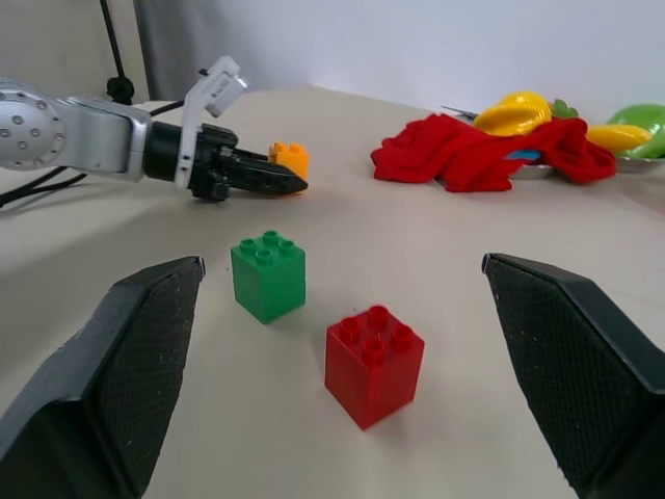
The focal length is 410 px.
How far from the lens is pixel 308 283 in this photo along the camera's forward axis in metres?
0.275

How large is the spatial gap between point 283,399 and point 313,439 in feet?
0.084

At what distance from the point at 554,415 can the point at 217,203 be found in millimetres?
353

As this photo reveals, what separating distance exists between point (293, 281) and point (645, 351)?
19.1 centimetres

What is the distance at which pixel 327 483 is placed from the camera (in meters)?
0.156

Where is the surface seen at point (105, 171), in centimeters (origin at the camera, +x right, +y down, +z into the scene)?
(-17.1, -6.0, 31.4)

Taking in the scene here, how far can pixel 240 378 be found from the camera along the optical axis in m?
0.202

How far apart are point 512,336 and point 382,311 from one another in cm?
9.8

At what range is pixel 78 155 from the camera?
30.0 centimetres

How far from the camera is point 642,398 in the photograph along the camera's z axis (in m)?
0.056

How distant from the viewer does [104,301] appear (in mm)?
70

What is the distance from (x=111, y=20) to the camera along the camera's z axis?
1093 mm

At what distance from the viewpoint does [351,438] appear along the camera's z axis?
0.174m

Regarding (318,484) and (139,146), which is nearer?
(318,484)

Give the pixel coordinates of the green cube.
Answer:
[270, 274]

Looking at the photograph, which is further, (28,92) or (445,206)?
(445,206)

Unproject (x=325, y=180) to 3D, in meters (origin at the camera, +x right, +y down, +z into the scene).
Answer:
(-0.001, -0.074, 0.450)

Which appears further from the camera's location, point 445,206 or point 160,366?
point 445,206
